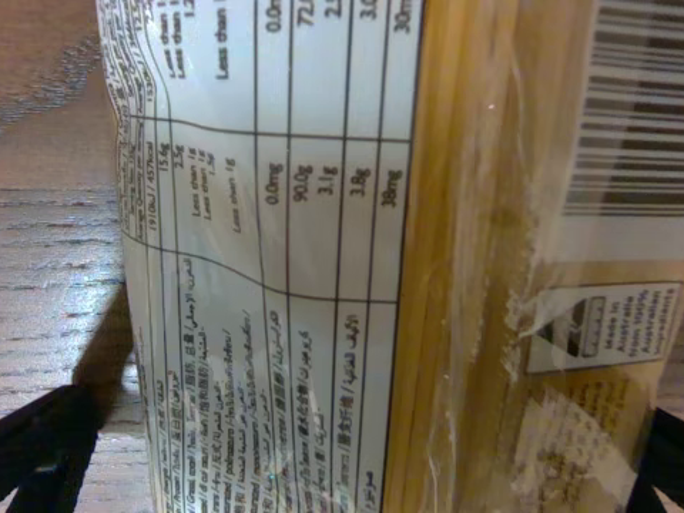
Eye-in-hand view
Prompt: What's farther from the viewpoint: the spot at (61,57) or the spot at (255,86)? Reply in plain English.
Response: Of the spot at (61,57) and the spot at (255,86), the one with the larger depth is the spot at (61,57).

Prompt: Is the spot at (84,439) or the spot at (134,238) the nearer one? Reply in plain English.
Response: Of the spot at (84,439) and the spot at (134,238), the shallower in depth is the spot at (134,238).

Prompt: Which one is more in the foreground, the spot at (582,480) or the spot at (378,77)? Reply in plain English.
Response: For the spot at (582,480) versus the spot at (378,77), closer to the camera is the spot at (378,77).

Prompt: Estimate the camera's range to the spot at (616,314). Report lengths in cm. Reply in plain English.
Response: The spot at (616,314) lies at roughly 5.7 centimeters from the camera.

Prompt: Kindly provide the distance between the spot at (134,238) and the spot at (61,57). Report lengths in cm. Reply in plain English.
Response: Between the spot at (134,238) and the spot at (61,57), the distance is 3.8 centimeters.

